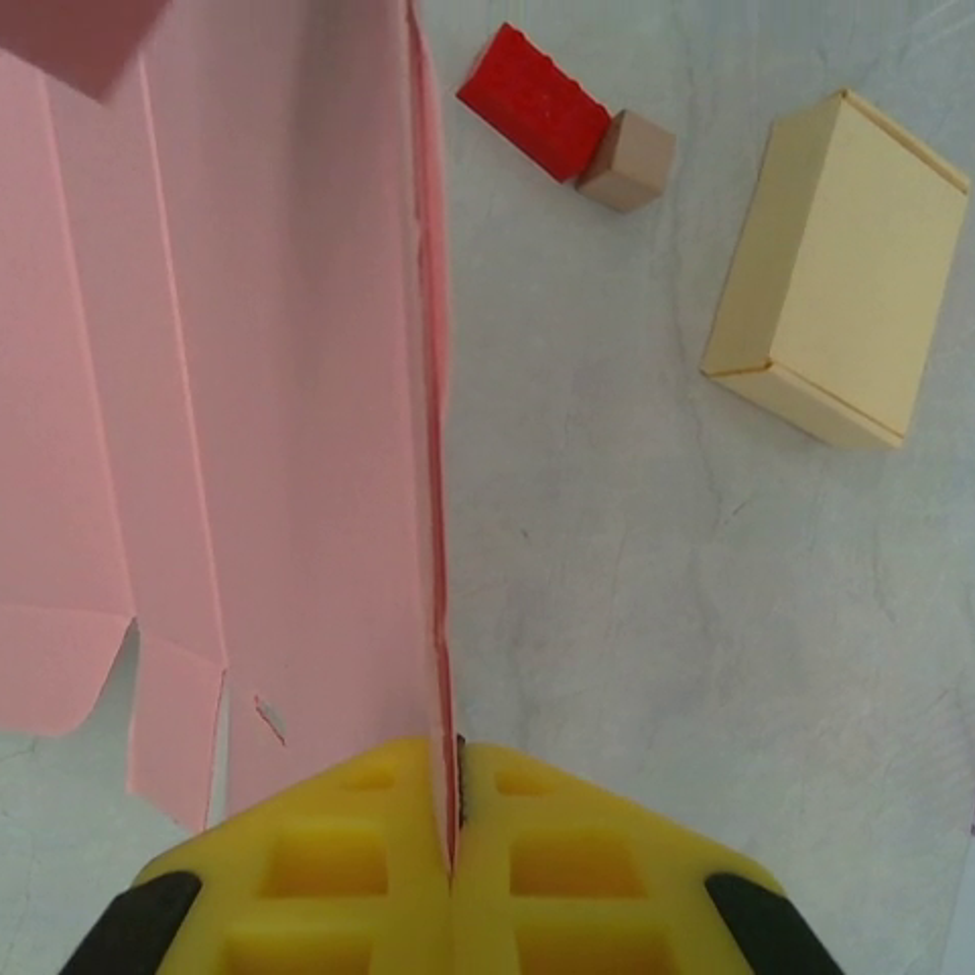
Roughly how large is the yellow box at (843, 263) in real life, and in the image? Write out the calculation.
Actual size ≈ 16.0 cm
Endpoints: (797, 425), (885, 116)
Size in pixels = √((885 - 797)² + (425 - 116)²) = 321 px
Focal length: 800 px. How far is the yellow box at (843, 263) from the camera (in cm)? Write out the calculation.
Distance = focal length × actual size / size in pixels = 800 × 16.0 / 321 = 39.9 cm
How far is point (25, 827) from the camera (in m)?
0.288
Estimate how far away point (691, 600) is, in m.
0.409
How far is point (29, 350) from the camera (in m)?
0.205
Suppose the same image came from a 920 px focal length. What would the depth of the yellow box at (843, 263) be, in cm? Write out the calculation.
Distance = focal length × actual size / size in pixels = 920 × 16.0 / 321 = 45.9 cm
